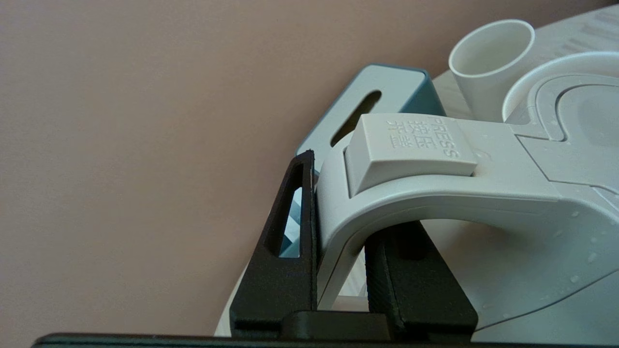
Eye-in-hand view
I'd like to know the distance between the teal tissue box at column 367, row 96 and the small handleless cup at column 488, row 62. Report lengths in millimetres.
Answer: Around 145 millimeters
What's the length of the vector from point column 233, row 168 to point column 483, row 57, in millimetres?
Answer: Around 347 millimeters
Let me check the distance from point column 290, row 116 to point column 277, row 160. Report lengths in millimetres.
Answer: Around 72 millimeters
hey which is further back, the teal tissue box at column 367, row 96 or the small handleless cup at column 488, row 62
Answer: The teal tissue box
